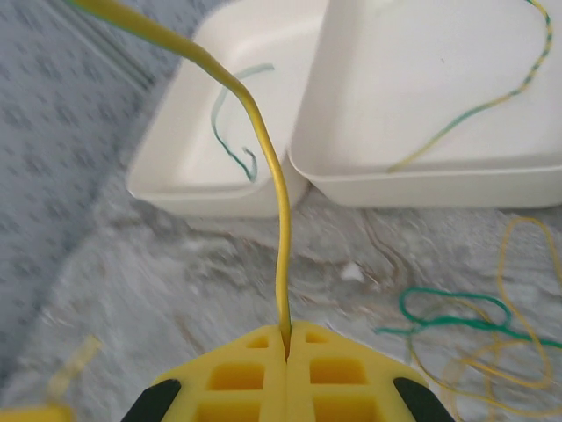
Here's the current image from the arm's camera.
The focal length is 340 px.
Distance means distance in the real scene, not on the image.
Q: Judging from the image, how far is the point at column 67, row 212 from the point at column 445, row 164?
A: 0.668 metres
Q: Can you measure the point at column 264, row 295 to the point at column 446, row 153?
A: 0.234 metres
Q: Given 0.6 metres, is the point at column 264, row 295 nearer the camera than that? Yes or no?
A: yes
